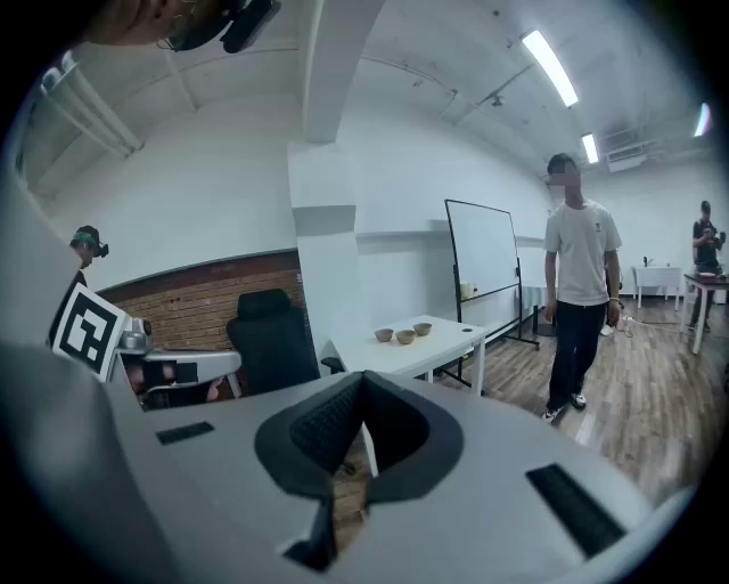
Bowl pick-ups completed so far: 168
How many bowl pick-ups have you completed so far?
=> I have completed 168 bowl pick-ups so far.
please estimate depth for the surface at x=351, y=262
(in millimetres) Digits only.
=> 1161
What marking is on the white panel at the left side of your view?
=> It has a black-and-white square marker pattern, like a fiducial tag.
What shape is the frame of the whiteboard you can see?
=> Rectangular
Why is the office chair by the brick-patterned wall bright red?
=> The office chair isn't bright red; it's black.
